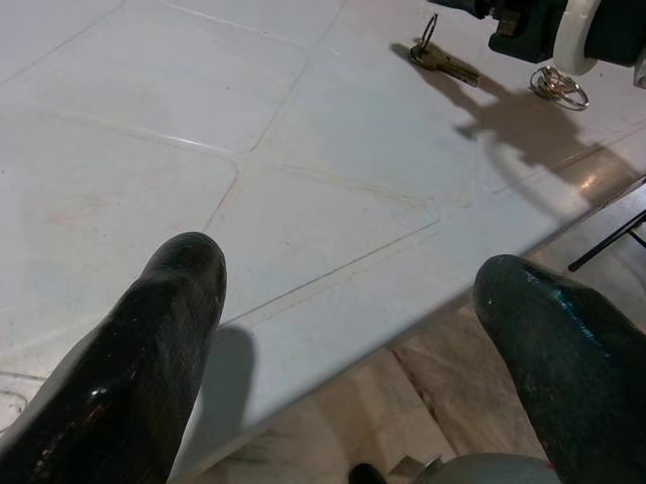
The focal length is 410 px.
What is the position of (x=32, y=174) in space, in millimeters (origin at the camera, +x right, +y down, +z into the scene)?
(-114, -27, 158)

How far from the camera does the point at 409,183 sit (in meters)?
0.204

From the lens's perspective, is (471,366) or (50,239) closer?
(50,239)

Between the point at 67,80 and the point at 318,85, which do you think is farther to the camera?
the point at 318,85

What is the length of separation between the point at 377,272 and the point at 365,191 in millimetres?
45

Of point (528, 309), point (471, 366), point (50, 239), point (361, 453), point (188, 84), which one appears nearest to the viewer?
point (528, 309)

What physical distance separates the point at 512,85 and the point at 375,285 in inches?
8.27

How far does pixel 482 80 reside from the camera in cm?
28.3

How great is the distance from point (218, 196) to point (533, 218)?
0.508 ft

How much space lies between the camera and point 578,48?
18.0cm

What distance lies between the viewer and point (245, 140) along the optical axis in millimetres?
196

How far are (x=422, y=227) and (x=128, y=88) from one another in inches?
6.16

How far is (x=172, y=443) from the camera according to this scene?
0.234 feet

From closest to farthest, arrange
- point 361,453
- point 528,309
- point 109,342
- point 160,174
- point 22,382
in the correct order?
point 109,342
point 528,309
point 22,382
point 160,174
point 361,453

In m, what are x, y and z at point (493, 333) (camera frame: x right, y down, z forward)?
(0.039, 0.021, 0.096)

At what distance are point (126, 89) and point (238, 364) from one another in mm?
149

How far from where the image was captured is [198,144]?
0.613ft

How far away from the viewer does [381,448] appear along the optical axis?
0.816 m

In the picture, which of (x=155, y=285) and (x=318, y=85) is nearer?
(x=155, y=285)

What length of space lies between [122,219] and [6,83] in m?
0.097

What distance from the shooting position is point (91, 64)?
0.670ft

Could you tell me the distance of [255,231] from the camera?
0.545 feet

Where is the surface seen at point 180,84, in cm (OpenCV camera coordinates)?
(-7.5, -8.2, 21.0)
